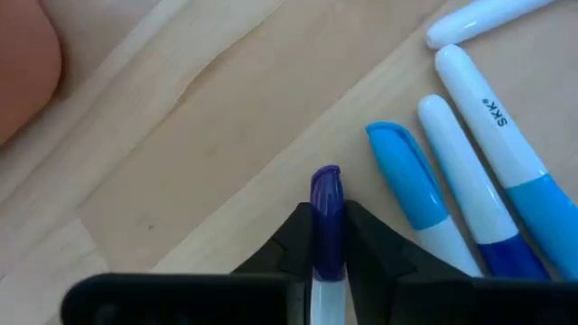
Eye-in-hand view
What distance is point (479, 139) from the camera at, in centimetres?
Close to 8.9cm.
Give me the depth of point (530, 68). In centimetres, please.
It's roughly 9.3cm from the lens.
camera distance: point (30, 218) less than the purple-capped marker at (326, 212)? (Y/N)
N.
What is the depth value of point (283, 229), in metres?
0.080m, roughly.
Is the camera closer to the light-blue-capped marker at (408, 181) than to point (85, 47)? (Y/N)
Y.
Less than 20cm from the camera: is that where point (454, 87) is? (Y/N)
Y.
